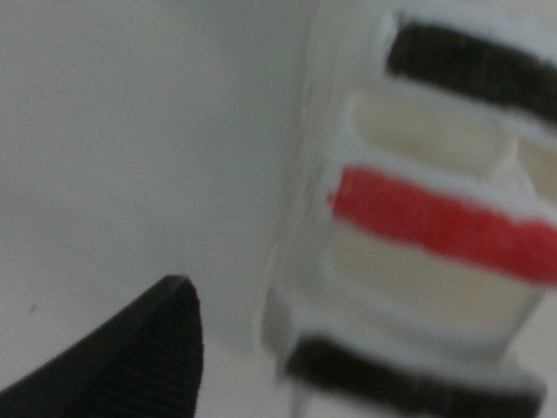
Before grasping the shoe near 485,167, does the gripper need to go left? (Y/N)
N.
